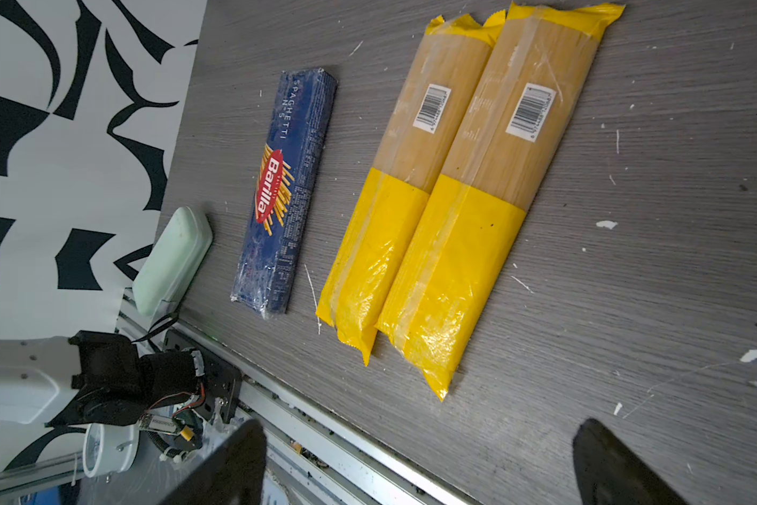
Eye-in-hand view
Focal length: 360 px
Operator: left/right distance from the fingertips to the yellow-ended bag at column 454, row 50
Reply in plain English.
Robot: Should be 3.0 centimeters right.
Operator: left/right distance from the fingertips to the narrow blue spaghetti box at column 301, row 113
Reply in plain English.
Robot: Should be 13.8 centimeters left.
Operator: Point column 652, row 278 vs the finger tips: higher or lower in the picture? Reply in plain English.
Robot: Point column 652, row 278 is higher in the picture.
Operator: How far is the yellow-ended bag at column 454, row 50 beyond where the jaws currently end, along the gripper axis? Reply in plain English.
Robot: About 28.7 centimeters.
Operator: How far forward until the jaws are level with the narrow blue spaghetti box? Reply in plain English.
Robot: About 37.0 centimeters along the axis.
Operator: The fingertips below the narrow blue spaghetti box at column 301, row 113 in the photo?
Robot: Yes.
